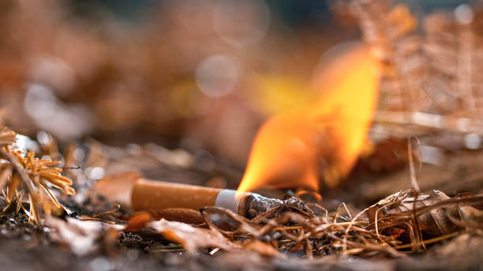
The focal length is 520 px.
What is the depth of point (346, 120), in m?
0.24
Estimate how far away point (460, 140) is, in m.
0.24
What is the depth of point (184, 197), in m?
0.16
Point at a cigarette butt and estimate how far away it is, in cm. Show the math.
Location: (183, 196)
Edges: (131, 194), (243, 199)
Apparent size = √((243 − 131)² + (199 − 194)²) = 112 px
Real size ≈ 3.6 cm
Depth = focal length × real size ÷ apparent size = 520 × 3.6 ÷ 112 = 16.7 cm
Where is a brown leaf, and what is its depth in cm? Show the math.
Location: (192, 235)
Edges: (147, 224), (241, 248)
Apparent size = √((241 − 147)² + (248 − 224)²) = 97 px
Real size ≈ 2.3 cm
Depth = focal length × real size ÷ apparent size = 520 × 2.3 ÷ 97 = 12.3 cm
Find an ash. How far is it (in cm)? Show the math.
Location: (272, 203)
Edges: (246, 205), (309, 208)
Apparent size = √((309 − 246)² + (208 − 205)²) = 63 px
Real size ≈ 1.8 cm
Depth = focal length × real size ÷ apparent size = 520 × 1.8 ÷ 63 = 14.9 cm
